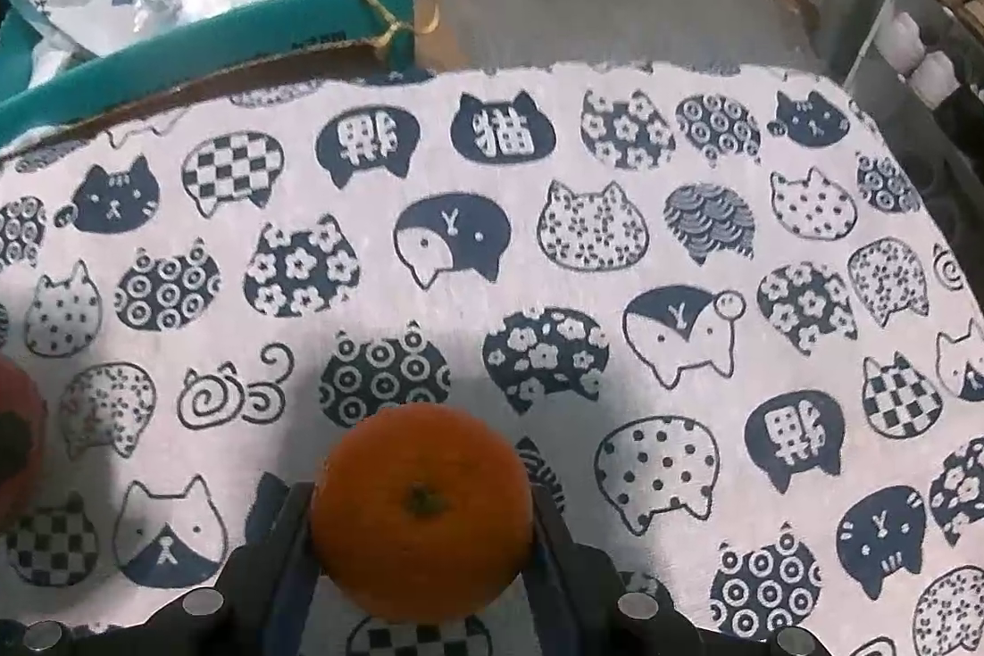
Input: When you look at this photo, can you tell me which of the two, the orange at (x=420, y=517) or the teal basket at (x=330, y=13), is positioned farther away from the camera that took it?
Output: the teal basket
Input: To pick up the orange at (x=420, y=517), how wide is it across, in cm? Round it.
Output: 4 cm
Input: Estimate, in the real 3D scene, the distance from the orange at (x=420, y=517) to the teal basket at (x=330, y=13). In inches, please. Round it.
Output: 13 in
